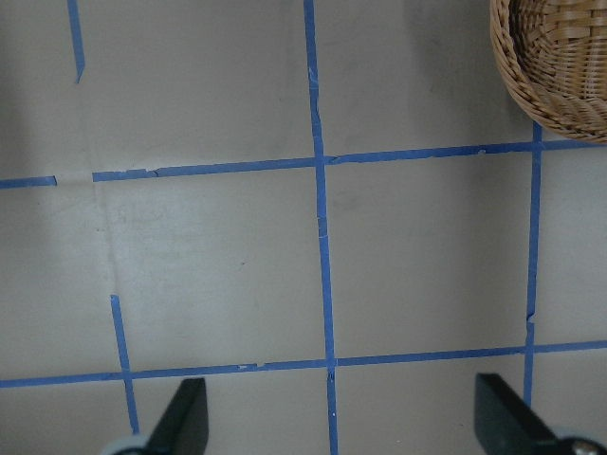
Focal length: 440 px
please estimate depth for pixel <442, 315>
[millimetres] Approx. 514 millimetres
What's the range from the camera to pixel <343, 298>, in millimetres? Approx. 509 millimetres
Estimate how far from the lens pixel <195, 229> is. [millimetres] Approx. 494 millimetres
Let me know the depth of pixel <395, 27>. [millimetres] Approx. 452 millimetres
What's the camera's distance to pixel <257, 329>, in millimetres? Approx. 517 millimetres
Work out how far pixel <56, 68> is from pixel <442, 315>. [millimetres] Approx. 502 millimetres
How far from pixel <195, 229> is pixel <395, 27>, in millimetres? Approx. 302 millimetres
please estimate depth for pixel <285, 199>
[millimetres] Approx. 487 millimetres
